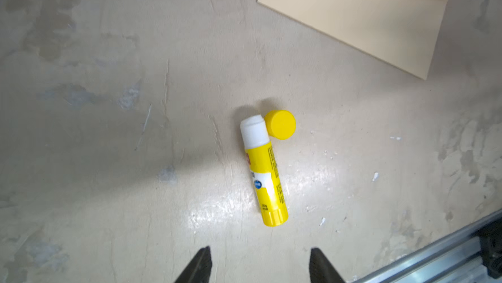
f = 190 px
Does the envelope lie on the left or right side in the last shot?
Right
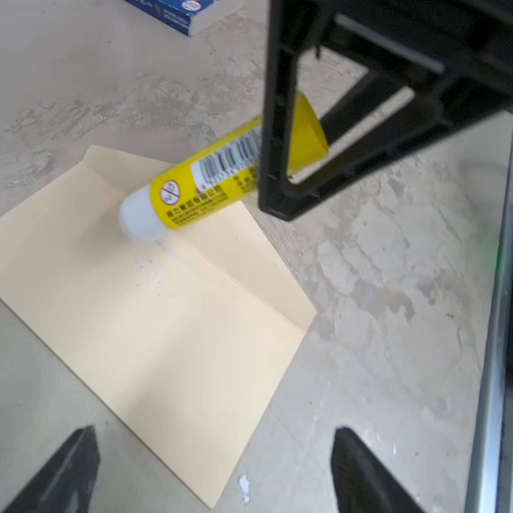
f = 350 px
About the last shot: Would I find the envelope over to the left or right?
Left
